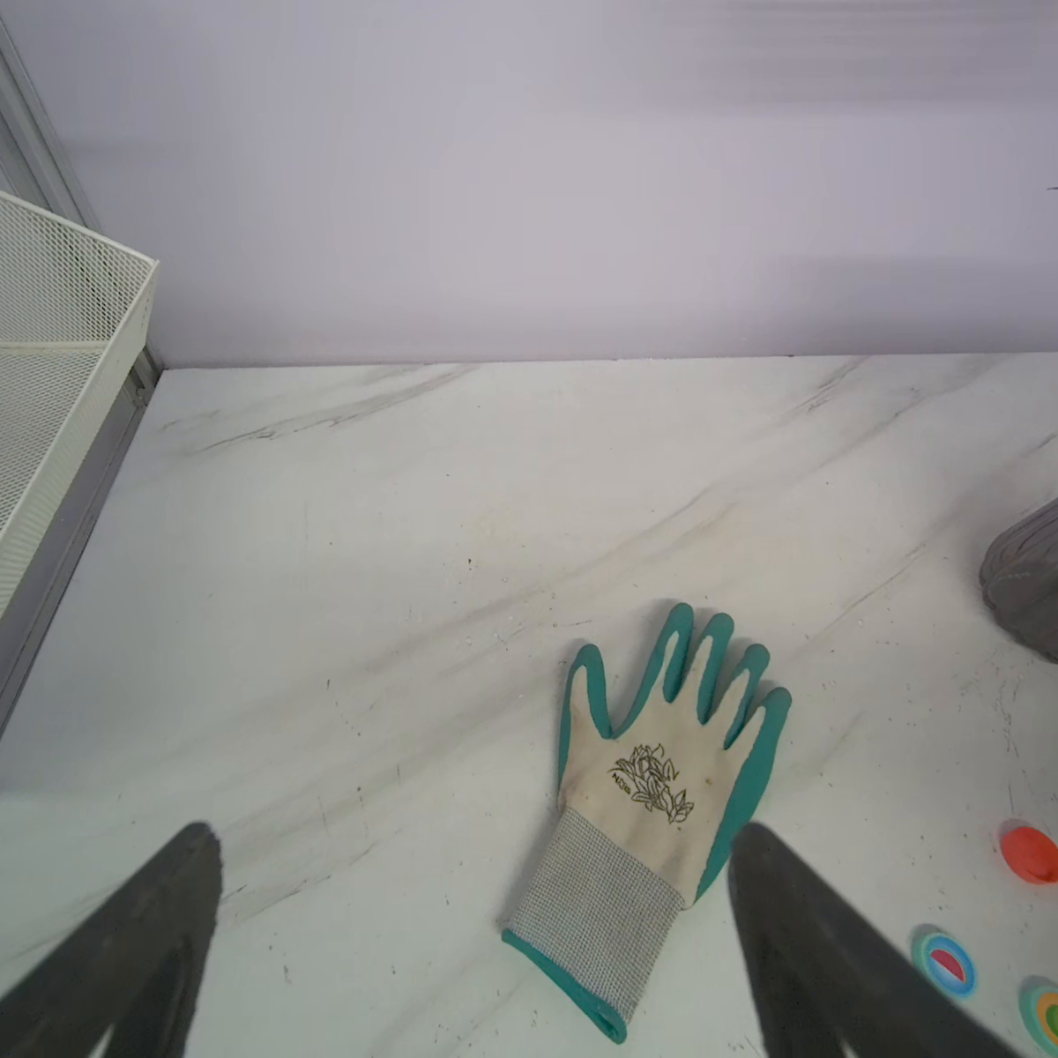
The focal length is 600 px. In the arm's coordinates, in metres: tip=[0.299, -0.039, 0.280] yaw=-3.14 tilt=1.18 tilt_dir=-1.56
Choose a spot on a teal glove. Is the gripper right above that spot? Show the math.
Teal glove: pixel (663, 787)
Where the gripper would land: (487, 1001)
Gap right in the picture: about 0.101 m
Gap up in the picture: about 0.091 m
Picture right, in the arm's axes = (cos(yaw), sin(yaw)) = (cos(-3.14), sin(-3.14)) = (-1.000, -0.002)
Picture up, in the arm's axes = (-sin(yaw), cos(yaw)) = (0.002, -1.000)
Move = gap right * picture right + gap up * picture up = 0.101 * (-1.000, -0.002) + 0.091 * (0.002, -1.000) = (-0.101, -0.091) m
Goal = tip + move = (0.299, -0.039) + (-0.101, -0.091) = (0.198, -0.130) m
Distance to move = sqrt((-0.101)^2 + (-0.091)^2) = 0.136 m
Lined up (within 0.02 m)? 0.136 >= 0.02, so no
